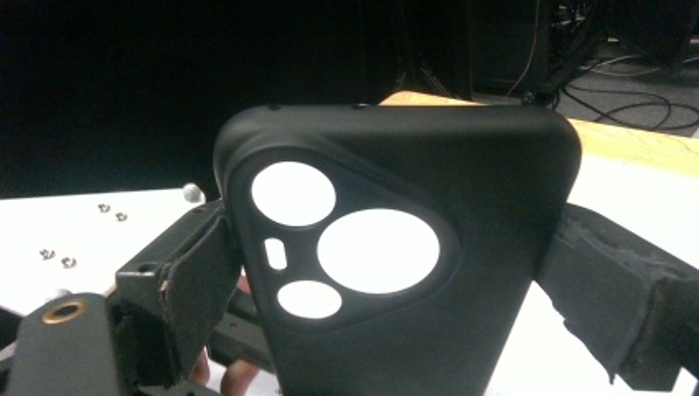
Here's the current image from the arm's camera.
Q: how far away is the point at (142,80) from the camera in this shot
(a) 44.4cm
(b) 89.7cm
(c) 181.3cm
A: b
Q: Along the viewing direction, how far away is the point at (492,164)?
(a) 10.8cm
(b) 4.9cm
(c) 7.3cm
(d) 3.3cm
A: c
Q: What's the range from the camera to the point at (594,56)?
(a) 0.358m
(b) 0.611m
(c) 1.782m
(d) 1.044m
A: c
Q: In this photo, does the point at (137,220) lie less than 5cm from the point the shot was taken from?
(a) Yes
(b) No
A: b
